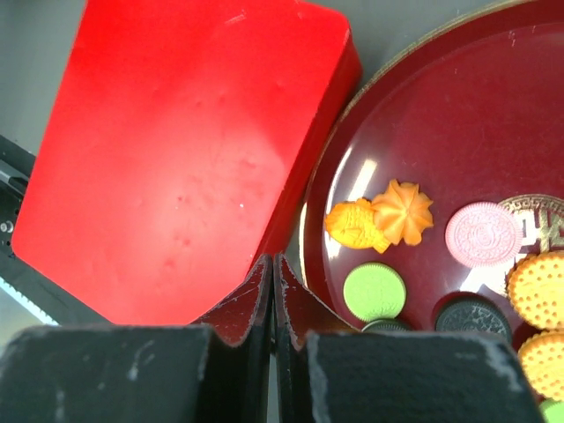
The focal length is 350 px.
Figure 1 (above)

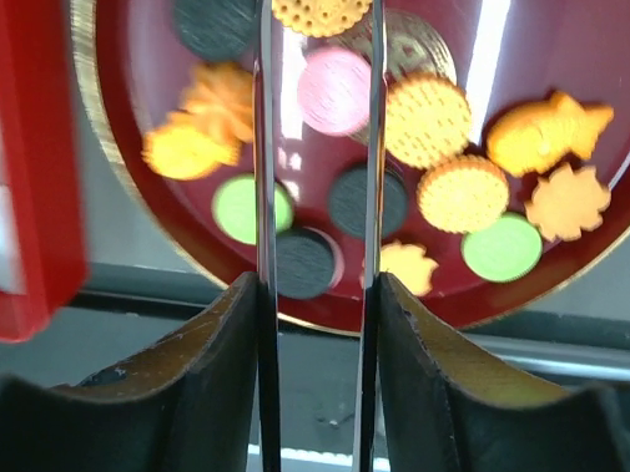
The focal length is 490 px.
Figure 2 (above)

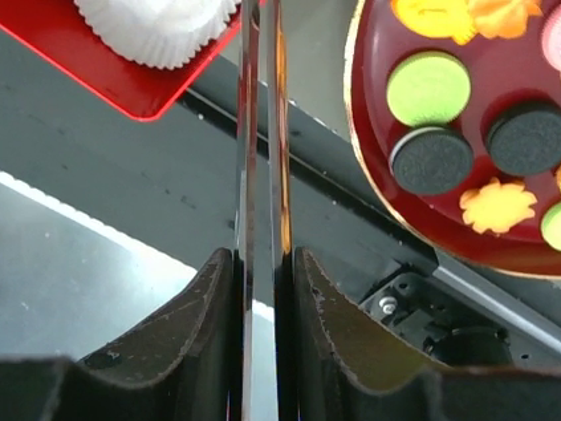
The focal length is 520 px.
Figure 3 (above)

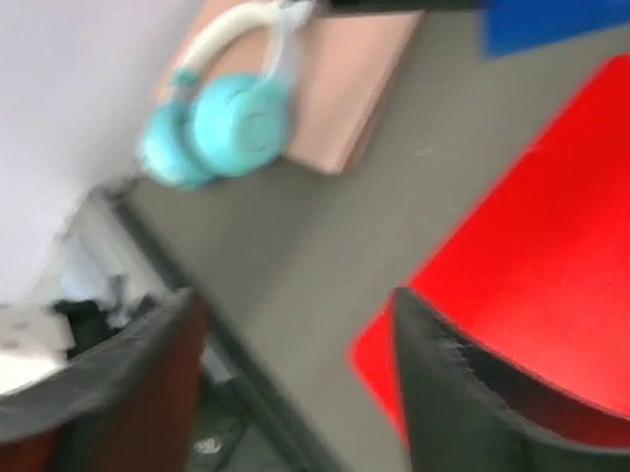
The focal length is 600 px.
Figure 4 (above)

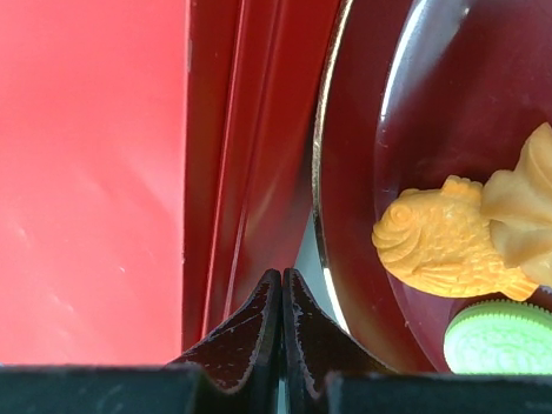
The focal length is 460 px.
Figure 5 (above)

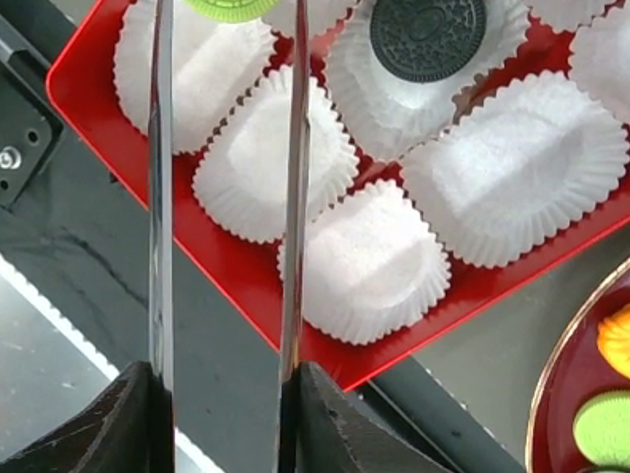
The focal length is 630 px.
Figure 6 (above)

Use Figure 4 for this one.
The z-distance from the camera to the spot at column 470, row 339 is 4.4 inches.
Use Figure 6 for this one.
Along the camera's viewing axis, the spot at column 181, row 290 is 14.3 inches out.
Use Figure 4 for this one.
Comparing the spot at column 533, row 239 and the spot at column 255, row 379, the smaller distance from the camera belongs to the spot at column 533, row 239.
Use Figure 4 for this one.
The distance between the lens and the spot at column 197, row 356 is 5.7 inches.
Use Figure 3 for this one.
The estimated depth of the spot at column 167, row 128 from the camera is 12.4 inches.
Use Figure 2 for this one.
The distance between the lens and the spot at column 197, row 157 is 10.5 inches.
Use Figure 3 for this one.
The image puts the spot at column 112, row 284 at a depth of 16.2 inches.
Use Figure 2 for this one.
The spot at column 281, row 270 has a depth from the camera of 11.6 inches.
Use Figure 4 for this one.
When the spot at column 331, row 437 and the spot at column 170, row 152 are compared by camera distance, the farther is the spot at column 170, row 152.
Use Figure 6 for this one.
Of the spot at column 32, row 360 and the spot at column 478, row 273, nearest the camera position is the spot at column 478, row 273.
